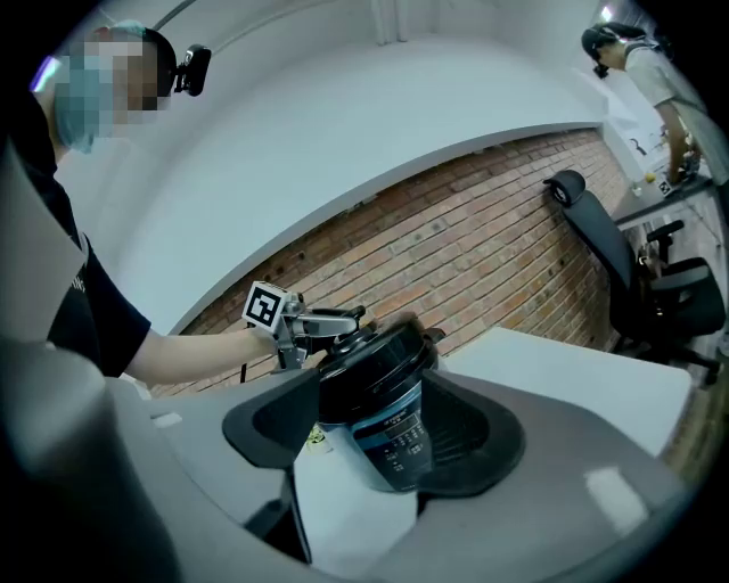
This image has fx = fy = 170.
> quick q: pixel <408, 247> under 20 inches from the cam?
No
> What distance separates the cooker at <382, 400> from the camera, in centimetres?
17.6 centimetres
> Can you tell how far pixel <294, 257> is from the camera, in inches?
27.5 inches
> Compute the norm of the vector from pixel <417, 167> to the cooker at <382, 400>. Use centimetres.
73.2 centimetres
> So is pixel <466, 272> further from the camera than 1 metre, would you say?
No
